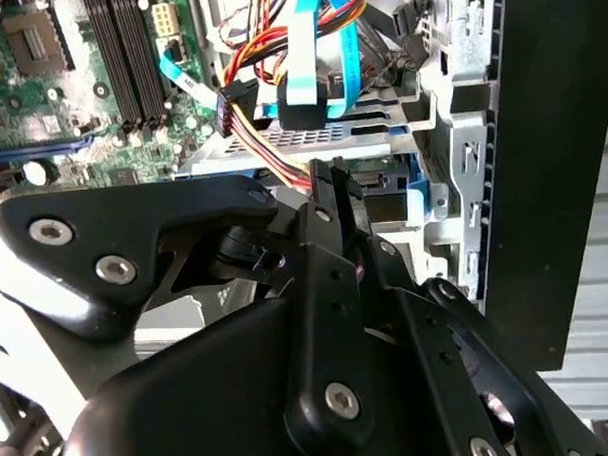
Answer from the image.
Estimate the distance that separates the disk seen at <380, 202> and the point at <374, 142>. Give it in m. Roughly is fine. About 0.03 m.
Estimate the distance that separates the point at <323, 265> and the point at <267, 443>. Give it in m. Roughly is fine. About 0.04 m.
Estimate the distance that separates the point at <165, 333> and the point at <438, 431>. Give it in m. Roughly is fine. About 0.17 m.
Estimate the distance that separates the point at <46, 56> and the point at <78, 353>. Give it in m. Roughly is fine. About 0.31 m.
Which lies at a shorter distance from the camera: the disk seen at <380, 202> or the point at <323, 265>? The point at <323, 265> is closer to the camera.
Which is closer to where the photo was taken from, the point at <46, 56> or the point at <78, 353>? Pretty sure it's the point at <78, 353>.
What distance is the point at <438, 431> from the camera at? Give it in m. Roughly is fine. It's 0.07 m away.
